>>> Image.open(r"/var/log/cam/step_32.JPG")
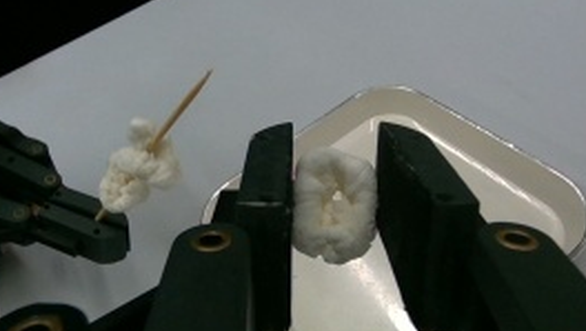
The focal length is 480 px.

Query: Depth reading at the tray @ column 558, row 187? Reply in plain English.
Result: Roughly 0.22 m.
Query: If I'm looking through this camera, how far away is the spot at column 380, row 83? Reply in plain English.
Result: 0.33 m or so.
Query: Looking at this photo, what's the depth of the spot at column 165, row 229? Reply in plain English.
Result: 0.29 m.
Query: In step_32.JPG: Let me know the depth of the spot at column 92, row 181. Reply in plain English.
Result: I'd estimate 0.34 m.
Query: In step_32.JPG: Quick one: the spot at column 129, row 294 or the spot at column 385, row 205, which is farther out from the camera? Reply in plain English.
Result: That would be the spot at column 129, row 294.
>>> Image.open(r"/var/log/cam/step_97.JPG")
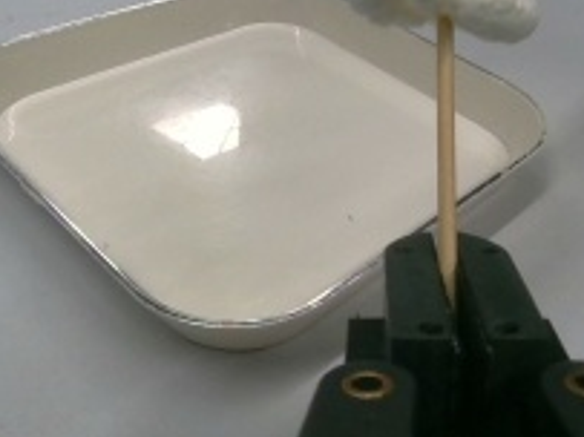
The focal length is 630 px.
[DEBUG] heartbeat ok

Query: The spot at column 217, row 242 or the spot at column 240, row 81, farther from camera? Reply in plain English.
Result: The spot at column 240, row 81.
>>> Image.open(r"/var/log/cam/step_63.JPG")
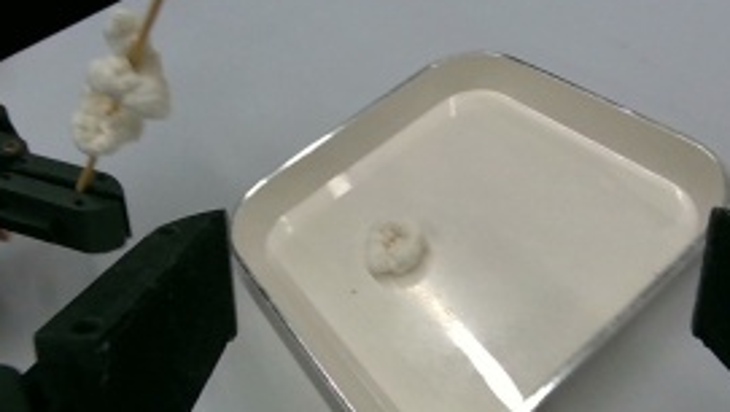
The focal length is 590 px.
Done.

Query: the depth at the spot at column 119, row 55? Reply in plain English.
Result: About 0.16 m from the camera.
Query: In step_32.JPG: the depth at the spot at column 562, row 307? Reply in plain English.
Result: The depth is 0.05 m.
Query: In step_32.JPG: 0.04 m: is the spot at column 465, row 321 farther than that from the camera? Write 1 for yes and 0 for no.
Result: 1
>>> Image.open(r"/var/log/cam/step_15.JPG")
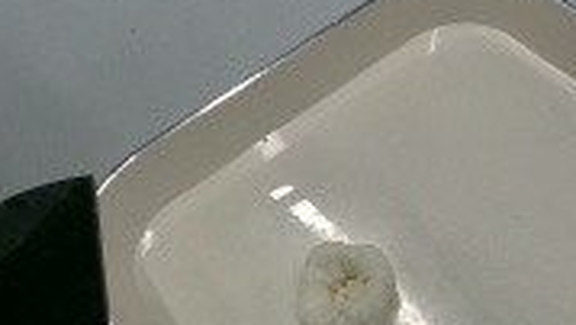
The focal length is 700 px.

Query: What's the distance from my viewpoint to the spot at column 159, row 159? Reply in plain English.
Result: Its depth is about 0.20 m.
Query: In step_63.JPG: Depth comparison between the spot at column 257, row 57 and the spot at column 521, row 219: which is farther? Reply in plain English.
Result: The spot at column 257, row 57 sits farther back.
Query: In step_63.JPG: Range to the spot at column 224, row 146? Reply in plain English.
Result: I'd estimate 0.32 m.
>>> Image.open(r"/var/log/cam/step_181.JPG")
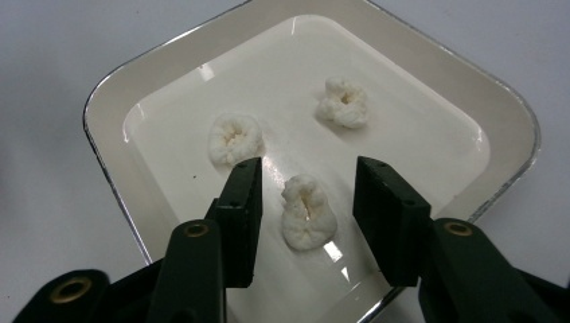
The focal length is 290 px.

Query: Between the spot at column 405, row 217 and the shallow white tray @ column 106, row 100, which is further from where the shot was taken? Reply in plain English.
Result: I'd go with the shallow white tray @ column 106, row 100.
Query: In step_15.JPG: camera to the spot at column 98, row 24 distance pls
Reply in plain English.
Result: I'd say 0.27 m.
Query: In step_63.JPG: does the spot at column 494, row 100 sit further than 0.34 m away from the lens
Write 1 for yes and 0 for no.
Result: 0
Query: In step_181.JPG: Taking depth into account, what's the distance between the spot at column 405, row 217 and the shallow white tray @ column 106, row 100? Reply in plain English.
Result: About 0.14 m apart.
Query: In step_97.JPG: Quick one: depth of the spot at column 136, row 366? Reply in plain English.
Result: I'd estimate 0.15 m.
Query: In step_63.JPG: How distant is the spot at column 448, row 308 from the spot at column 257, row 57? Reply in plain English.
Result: My estimate is 0.23 m.
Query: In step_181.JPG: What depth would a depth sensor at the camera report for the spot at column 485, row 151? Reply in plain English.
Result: About 0.12 m from the camera.
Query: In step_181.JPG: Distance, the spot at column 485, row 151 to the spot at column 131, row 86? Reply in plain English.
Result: That's roughly 0.17 m.
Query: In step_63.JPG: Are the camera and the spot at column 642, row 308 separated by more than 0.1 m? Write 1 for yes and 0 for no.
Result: 1
